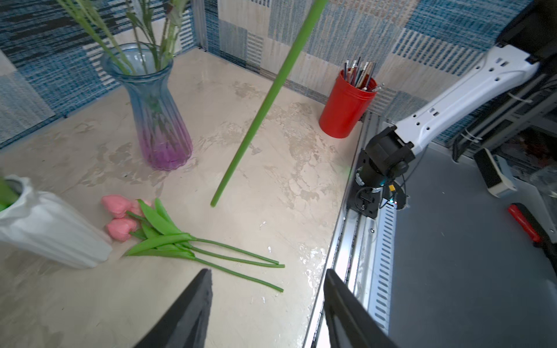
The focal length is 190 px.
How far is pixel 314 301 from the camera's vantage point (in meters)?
0.35

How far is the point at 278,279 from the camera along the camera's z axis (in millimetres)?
359

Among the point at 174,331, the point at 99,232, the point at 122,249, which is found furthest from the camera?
the point at 122,249

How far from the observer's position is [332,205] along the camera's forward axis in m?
0.47

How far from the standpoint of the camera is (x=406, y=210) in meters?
0.49

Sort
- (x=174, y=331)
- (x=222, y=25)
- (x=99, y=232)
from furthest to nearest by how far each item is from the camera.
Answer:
(x=222, y=25)
(x=99, y=232)
(x=174, y=331)

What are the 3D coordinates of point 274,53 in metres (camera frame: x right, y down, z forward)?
(0.018, -0.409, 0.737)

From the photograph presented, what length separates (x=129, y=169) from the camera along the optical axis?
1.440 ft

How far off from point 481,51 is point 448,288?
1.774 ft

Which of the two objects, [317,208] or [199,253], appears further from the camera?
[317,208]

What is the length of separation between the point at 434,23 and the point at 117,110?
86.5cm

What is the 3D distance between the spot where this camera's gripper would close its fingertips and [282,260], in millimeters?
308

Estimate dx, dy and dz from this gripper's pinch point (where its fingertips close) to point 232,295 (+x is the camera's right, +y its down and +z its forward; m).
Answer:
(-0.063, 0.153, 0.239)

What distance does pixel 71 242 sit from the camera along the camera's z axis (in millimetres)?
260

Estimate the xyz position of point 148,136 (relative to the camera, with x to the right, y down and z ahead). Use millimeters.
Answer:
(-235, -59, 381)

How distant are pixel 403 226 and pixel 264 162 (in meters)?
0.37

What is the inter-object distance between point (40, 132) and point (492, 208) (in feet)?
3.88

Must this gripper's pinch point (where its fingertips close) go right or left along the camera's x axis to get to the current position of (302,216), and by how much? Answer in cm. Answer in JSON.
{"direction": "right", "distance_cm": 7.3}

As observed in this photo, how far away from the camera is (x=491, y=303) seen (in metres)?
0.39

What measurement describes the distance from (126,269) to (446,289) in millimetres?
608

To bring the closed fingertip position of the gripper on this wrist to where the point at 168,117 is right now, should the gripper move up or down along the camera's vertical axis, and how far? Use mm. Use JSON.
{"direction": "up", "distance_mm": 141}

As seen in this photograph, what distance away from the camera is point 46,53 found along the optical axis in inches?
17.66

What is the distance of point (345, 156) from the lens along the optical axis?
56.8cm

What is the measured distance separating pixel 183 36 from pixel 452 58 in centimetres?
89.1

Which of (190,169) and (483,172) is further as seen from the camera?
(483,172)

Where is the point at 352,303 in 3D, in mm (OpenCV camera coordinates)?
(32, 49, 76)

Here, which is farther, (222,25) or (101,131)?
(222,25)
